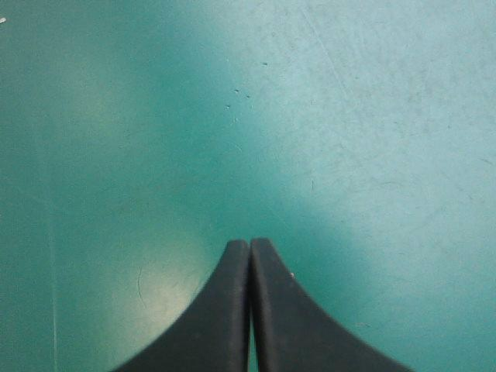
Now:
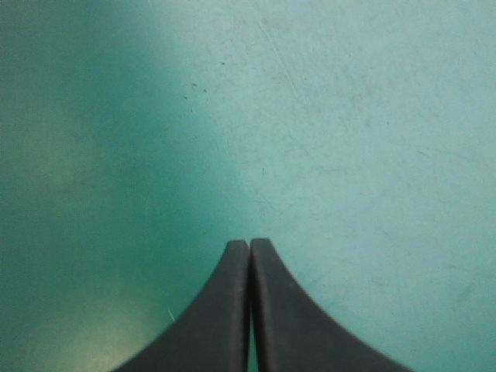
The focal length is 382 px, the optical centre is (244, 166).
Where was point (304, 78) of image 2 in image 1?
[355, 77]
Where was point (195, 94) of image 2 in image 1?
[238, 101]
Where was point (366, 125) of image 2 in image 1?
[425, 130]
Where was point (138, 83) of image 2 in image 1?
[178, 91]
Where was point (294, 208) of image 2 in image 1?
[346, 224]
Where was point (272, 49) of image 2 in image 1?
[318, 43]
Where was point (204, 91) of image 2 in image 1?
[247, 97]
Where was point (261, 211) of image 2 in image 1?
[312, 227]
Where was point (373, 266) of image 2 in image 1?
[429, 284]
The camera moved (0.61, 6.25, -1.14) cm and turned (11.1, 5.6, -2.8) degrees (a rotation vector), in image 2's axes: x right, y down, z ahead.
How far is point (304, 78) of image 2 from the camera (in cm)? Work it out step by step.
Same point in image 1: (355, 77)
Lens distortion: small
With the camera's turn undone = (355, 77) rotated by (-11.1, -5.6, 2.8) degrees = (316, 158)
Disparity in y = 158 − 78 = 80 px
Pixels from centre = 158 − 166 = -8 px
Depth = (focal length × move down − pixels from centre × move ahead) ÷ disparity = (382 × 6.25 − (-8) × (-1.14)) ÷ 80 = (2387.5 − 9.12) ÷ 80 = 2378.38 ÷ 80 = 29.7 cm
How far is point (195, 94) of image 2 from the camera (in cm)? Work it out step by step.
Same point in image 1: (238, 101)
Lens distortion: small
With the camera's turn undone = (238, 101) rotated by (-11.1, -5.6, 2.8) degrees = (202, 174)
Disparity in y = 174 − 94 = 80 px
Pixels from centre = 174 − 166 = 8 px
Depth = (focal length × move down − pixels from centre × move ahead) ÷ disparity = (382 × 6.25 − 8 × (-1.14)) ÷ 80 = (2387.5 − (-9.12)) ÷ 80 = 2396.62 ÷ 80 = 30.0 cm
